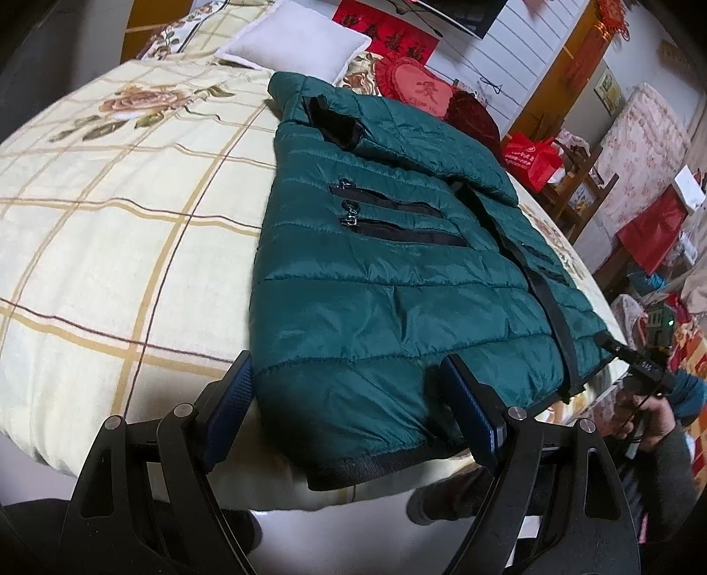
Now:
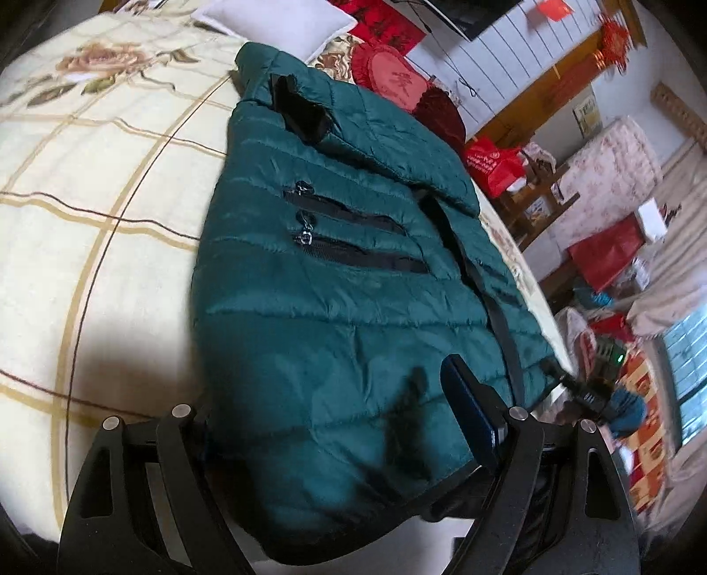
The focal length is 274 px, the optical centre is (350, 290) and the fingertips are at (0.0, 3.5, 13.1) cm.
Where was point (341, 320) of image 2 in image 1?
[380, 281]
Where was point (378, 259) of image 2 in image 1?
[417, 234]
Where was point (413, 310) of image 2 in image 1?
[451, 271]
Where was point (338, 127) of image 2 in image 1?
[369, 132]
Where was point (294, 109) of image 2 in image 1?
[328, 123]
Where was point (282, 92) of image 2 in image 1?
[315, 110]
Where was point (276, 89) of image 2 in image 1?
[310, 108]
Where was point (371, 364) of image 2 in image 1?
[410, 313]
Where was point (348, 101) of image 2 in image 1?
[375, 111]
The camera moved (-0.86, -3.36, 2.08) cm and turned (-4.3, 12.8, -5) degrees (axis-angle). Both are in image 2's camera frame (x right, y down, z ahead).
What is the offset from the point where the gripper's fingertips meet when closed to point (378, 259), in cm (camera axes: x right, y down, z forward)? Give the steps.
Same point in image 1: (417, 234)
Lens distortion: small
Without the rotation = (417, 234) rotated by (4.3, -12.8, 5) degrees = (361, 218)
Disparity in y = 218 − 259 = -41 px
Pixels from centre = 218 − 290 = -72 px
Depth = (focal length × move down − pixels from centre × move ahead) / disparity = (274 × (-3.36) − (-72) × 2.08) / (-41) = (-920.64 − (-149.76)) / (-41) = -770.88 / (-41) = 18.8 cm
Right of the camera = (x − centre x) × depth / focal length = (378 − 350) × 18.8 / 274 = 1.9 cm
Down from the camera = (y − centre y) × depth / focal length = (259 − 290) × 18.8 / 274 = -2.1 cm
From the fingertips = (right, down, depth) − fingertips = (1.9, -2.1, 18.8) − (0.0, 3.5, 13.1) = (1.9, -5.6, 5.7) cm
Between the fingers? no
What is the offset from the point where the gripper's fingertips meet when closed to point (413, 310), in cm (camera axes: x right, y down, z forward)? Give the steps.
Same point in image 1: (451, 271)
Lens distortion: small
Without the rotation = (451, 271) rotated by (4.3, -12.8, 5) degrees = (388, 258)
Disparity in y = 258 − 310 = -52 px
Pixels from centre = 258 − 290 = -32 px
Depth = (focal length × move down − pixels from centre × move ahead) / disparity = (274 × (-3.36) − (-32) × 2.08) / (-52) = (-920.64 − (-66.56)) / (-52) = -854.08 / (-52) = 16.4 cm
Right of the camera = (x − centre x) × depth / focal length = (413 − 350) × 16.4 / 274 = 3.8 cm
Down from the camera = (y − centre y) × depth / focal length = (310 − 290) × 16.4 / 274 = 1.2 cm
From the fingertips = (right, down, depth) − fingertips = (3.8, 1.2, 16.4) − (0.0, 3.5, 13.1) = (3.8, -2.3, 3.3) cm
Between the fingers? no
